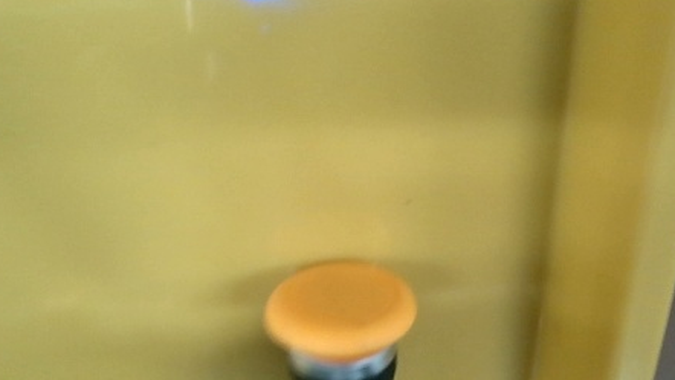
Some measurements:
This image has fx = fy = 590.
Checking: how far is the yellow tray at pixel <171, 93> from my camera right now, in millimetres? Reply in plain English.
The yellow tray at pixel <171, 93> sits about 145 mm away.
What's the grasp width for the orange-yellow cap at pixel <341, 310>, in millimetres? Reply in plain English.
40 mm
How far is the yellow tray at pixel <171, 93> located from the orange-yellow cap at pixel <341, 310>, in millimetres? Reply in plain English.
Roughly 69 mm in a straight line.
